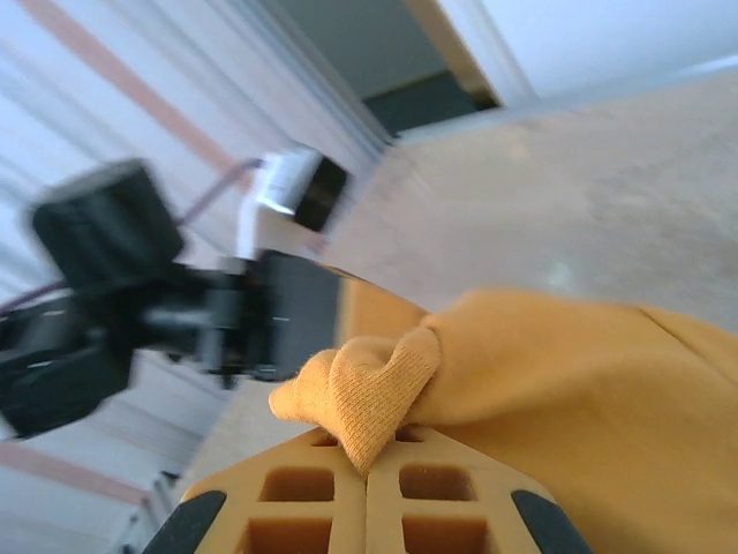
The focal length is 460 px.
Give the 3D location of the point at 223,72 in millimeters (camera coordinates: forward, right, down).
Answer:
(745, -236, -333)

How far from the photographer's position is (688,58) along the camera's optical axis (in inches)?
21.92

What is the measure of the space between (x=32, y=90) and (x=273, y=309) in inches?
24.12

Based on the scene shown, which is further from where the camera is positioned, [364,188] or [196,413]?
[364,188]

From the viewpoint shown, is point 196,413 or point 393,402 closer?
point 393,402

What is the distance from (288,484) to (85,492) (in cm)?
79.4

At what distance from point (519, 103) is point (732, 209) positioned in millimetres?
461

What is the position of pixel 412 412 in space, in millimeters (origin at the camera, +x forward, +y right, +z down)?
(83, 8, 25)

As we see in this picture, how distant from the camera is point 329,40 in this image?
3111 millimetres

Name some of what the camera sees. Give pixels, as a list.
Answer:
- yellow t-shirt (554, 369)

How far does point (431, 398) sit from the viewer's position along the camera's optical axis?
0.084 meters

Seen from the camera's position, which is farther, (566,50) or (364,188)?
(364,188)

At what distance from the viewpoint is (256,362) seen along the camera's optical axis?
0.223m

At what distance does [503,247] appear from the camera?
0.520 meters

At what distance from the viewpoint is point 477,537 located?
0.061m

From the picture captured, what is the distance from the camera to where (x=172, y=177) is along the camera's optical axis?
2.352 feet

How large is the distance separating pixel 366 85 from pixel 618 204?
319.0 cm

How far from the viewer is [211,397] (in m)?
0.783
